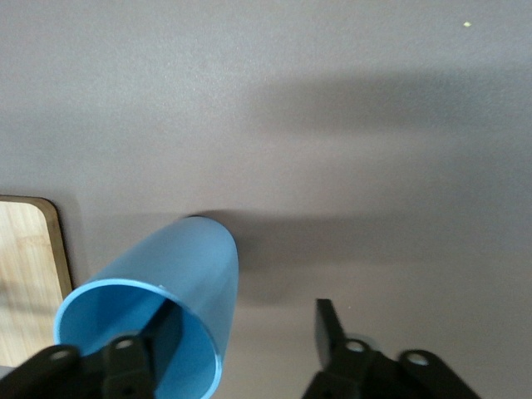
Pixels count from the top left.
three-part TCP move to the wooden board at column 25, row 265:
17.9 cm to the left, then 0.6 cm up, then 8.4 cm forward
three-part TCP move to the light-blue cup at column 171, row 291:
3.0 cm to the left, then 2.9 cm up, then 2.9 cm back
